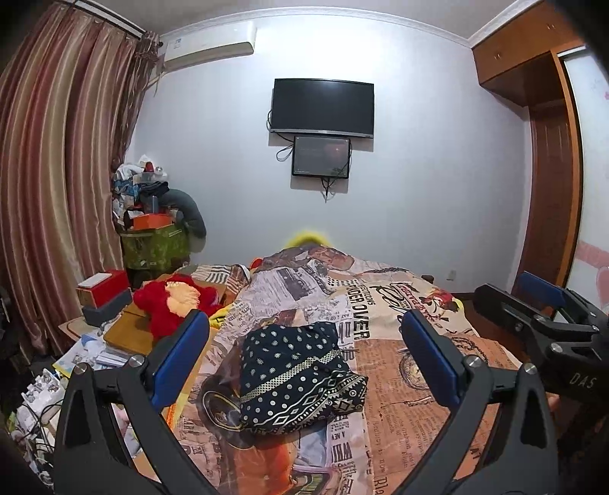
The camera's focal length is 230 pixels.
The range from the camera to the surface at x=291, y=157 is 1.64 m.
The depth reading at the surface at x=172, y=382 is 0.07 m.
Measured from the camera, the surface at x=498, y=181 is 1.53 m away.
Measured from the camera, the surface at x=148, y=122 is 1.58 m away.
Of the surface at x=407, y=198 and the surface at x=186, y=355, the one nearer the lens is the surface at x=186, y=355.
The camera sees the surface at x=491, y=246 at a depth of 1.69 m.
